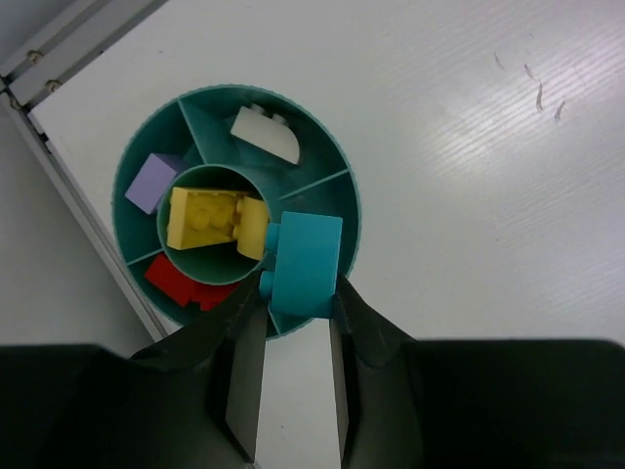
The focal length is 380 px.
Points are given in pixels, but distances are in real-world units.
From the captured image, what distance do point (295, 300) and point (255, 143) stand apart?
137 millimetres

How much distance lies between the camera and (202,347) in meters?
0.078

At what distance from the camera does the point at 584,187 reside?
27.5cm

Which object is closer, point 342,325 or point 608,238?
point 342,325

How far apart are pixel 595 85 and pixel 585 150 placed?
0.045 m

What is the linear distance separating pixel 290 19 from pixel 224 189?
154mm

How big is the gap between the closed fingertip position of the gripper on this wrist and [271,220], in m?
0.047

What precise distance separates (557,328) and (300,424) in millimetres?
225

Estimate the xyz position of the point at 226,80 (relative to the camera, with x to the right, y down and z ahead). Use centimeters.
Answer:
(-7.1, -12.1, 30.0)

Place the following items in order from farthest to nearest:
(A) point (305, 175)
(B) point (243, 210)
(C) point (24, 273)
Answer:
(C) point (24, 273) → (A) point (305, 175) → (B) point (243, 210)

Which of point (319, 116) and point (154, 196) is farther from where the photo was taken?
point (319, 116)

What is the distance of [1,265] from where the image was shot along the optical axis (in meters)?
0.317

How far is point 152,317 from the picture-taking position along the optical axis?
37.0 cm

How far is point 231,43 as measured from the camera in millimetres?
295

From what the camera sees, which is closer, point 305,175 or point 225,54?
point 305,175

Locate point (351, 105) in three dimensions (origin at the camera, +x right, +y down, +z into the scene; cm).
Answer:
(2.6, -9.8, 28.9)

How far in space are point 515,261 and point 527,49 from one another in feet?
0.501

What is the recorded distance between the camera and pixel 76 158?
1.069ft

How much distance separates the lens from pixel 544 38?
26.5cm

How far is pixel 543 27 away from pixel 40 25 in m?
0.406

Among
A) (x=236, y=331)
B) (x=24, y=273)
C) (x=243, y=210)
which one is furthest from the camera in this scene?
(x=24, y=273)

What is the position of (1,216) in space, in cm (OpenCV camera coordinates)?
(-28.2, -1.7, 33.9)

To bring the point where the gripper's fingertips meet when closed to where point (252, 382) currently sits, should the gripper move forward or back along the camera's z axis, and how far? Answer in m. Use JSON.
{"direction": "back", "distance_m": 0.041}

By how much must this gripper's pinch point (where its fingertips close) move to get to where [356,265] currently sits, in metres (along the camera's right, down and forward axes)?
(0.039, 0.006, 0.157)

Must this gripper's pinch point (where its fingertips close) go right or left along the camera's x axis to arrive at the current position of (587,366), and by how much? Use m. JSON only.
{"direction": "right", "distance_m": 0.030}

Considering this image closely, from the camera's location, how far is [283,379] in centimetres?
33.0

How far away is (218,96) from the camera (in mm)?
214
